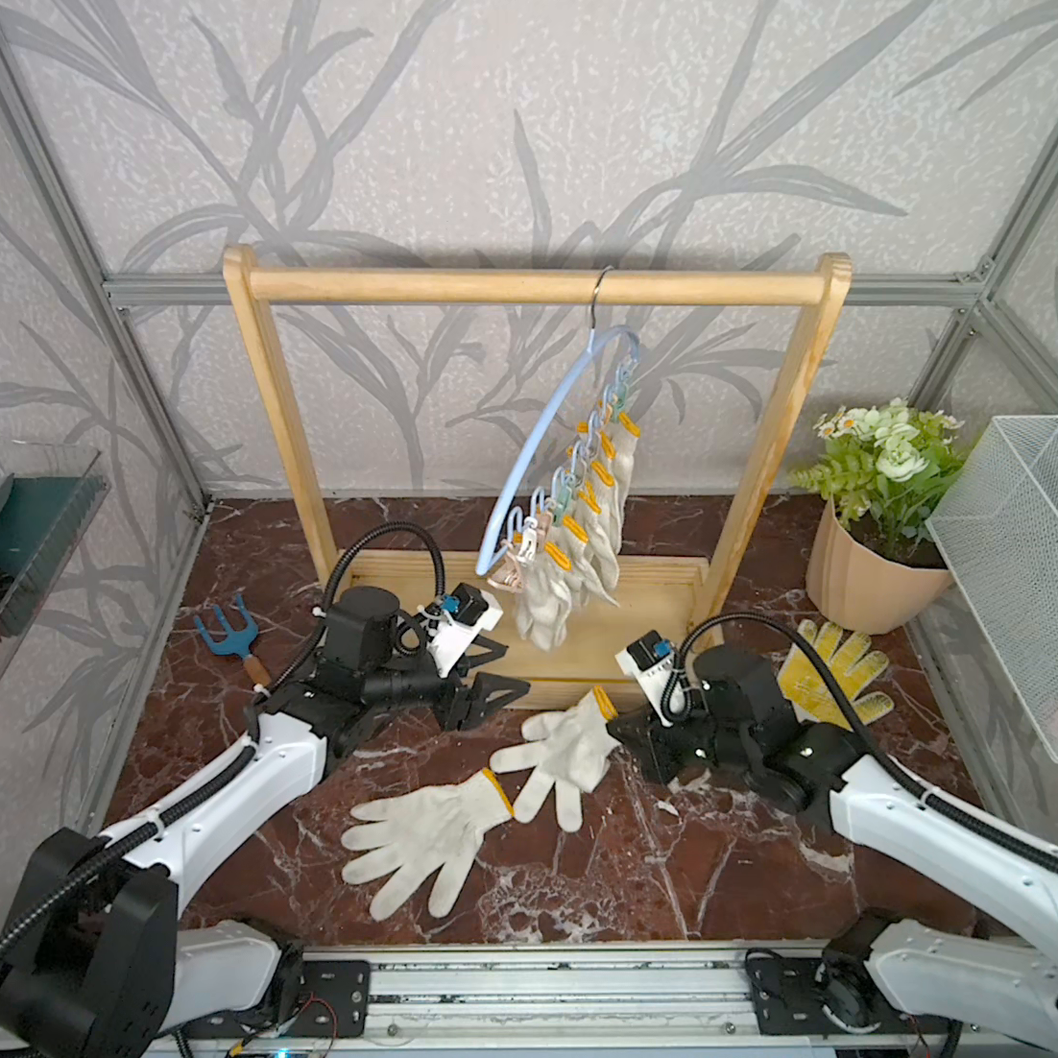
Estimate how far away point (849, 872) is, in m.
0.836
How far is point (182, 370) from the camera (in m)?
1.074
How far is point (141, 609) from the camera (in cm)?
109.6
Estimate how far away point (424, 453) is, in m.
1.211
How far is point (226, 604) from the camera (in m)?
1.085
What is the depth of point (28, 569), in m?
0.658
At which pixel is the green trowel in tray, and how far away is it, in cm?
(28, 524), 77.1 cm
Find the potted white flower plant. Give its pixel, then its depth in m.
(874, 564), 0.910 m
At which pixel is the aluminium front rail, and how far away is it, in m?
(530, 1000), 0.764 m
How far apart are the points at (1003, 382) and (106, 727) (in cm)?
133.5
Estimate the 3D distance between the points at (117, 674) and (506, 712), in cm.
57.3
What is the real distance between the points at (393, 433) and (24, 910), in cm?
87.4
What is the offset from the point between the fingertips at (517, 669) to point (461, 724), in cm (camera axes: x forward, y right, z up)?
-5.4, -6.0, -4.8
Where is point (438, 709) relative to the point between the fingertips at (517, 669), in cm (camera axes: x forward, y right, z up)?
-5.3, -8.3, -3.3
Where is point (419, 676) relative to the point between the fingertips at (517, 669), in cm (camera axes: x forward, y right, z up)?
-7.8, -10.0, 0.6
